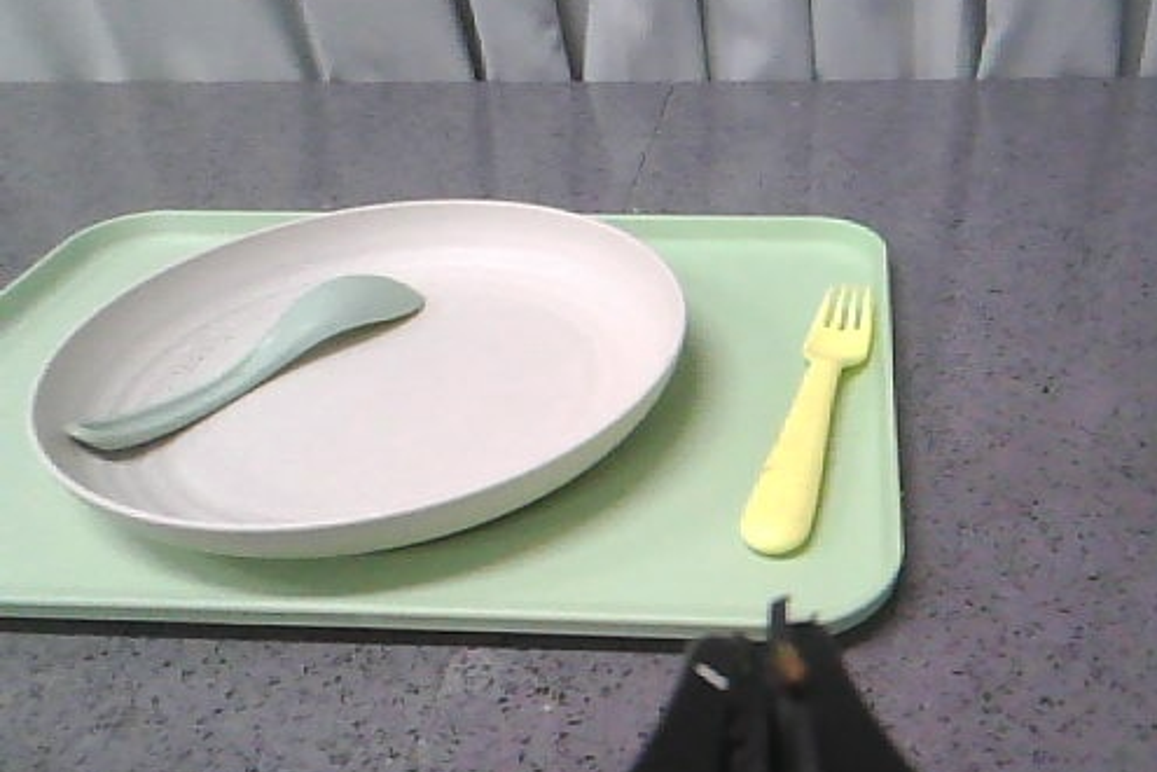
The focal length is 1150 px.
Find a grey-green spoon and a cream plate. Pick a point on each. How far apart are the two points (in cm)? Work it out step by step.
Grey-green spoon: at (253, 363), depth ~ 43.6 cm
Cream plate: at (363, 370), depth ~ 44.3 cm
Difference in the image plane ~ 3.9 cm
Depth difference = 44.3 - 43.6 = 0.7 cm
Total distance = sqrt(difference in the image plane**2 + depth difference**2) = sqrt(3.9**2 + 0.7**2) = 4.0 cm
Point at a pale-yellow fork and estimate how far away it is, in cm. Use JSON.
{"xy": [807, 422], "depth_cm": 39.4}
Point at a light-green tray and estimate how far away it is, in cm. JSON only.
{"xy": [679, 527], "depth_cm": 36.4}
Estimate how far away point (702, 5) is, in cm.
71.9
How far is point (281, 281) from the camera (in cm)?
48.4
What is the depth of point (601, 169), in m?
0.616
